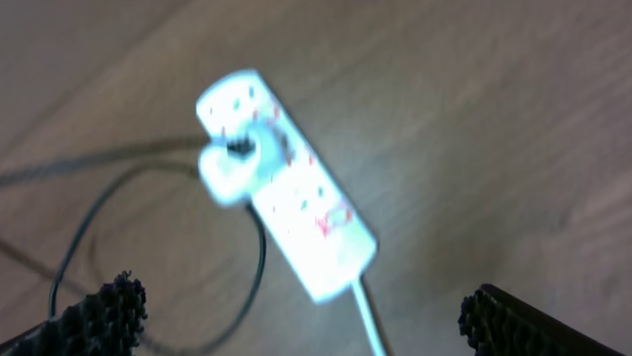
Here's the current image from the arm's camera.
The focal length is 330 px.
* **camera range to the socket seen at (294, 216):** 27.5 centimetres.
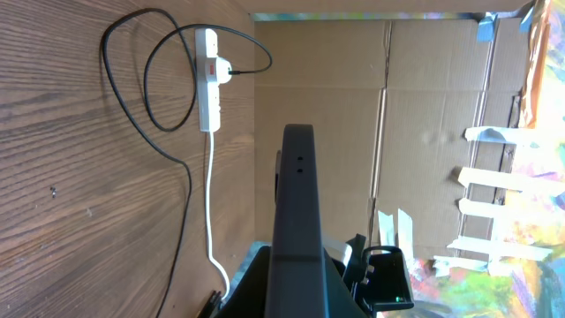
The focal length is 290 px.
* **camera range to the spot at (252, 124):** 100.8 centimetres.
